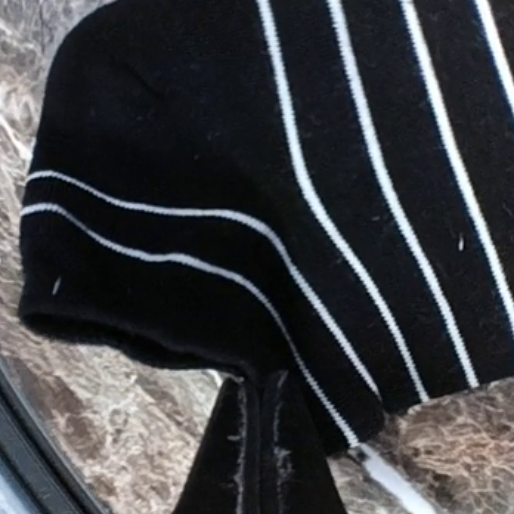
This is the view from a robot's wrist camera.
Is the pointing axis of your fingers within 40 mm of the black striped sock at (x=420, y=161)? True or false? False
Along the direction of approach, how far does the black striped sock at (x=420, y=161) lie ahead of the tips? ~1.4 cm
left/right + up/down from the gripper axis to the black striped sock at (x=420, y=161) 2.7 cm to the right, 6.1 cm up
